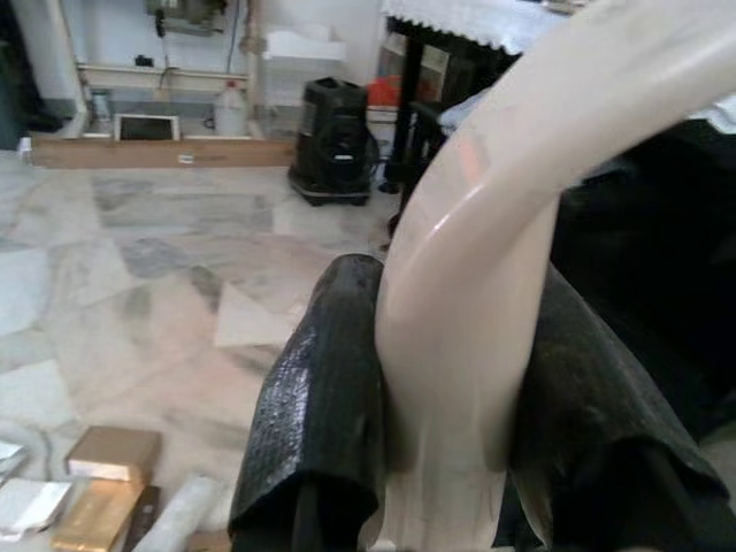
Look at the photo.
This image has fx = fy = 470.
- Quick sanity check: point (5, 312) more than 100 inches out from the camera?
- no
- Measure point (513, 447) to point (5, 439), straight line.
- approx. 41 inches
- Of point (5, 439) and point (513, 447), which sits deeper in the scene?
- point (5, 439)
